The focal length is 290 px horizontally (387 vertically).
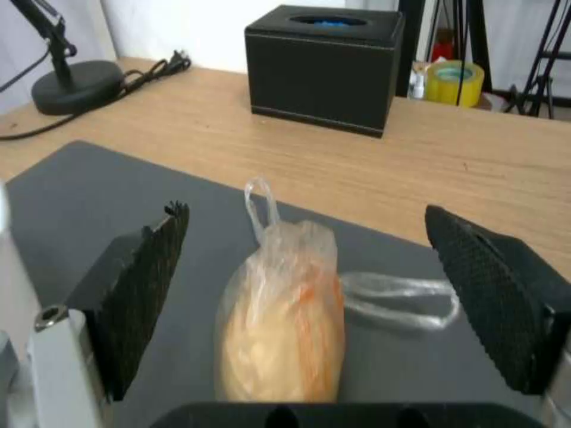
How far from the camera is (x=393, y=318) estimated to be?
21.6cm

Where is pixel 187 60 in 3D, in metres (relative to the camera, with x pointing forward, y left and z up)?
(0.595, 0.206, 0.236)

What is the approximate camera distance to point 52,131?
450 mm

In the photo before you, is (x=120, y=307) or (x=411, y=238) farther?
(x=411, y=238)

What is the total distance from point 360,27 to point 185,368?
14.13 inches

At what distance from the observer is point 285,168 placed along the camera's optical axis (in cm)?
35.1

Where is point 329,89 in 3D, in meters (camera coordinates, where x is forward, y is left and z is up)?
(0.393, -0.057, 0.126)

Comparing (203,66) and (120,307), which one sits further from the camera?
(203,66)

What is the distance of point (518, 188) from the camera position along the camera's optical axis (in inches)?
11.84

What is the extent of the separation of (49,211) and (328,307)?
1.096ft

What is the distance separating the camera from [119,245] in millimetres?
91

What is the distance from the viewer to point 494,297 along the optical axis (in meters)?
0.086

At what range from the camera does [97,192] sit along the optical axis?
0.339 metres

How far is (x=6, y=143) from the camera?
43.4 cm

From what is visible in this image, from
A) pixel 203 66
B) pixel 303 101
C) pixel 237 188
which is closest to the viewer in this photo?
pixel 237 188

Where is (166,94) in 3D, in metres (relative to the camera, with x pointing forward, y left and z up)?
(0.520, 0.218, 0.161)

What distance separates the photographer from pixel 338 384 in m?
0.189

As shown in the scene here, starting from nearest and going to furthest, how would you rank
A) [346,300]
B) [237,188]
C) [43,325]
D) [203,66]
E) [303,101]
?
1. [43,325]
2. [346,300]
3. [237,188]
4. [303,101]
5. [203,66]

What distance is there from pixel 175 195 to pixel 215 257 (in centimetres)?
9.8

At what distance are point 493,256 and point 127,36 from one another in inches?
30.40

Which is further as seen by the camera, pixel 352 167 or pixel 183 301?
pixel 352 167

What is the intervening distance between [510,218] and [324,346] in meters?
0.229

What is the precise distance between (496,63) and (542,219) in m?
2.431
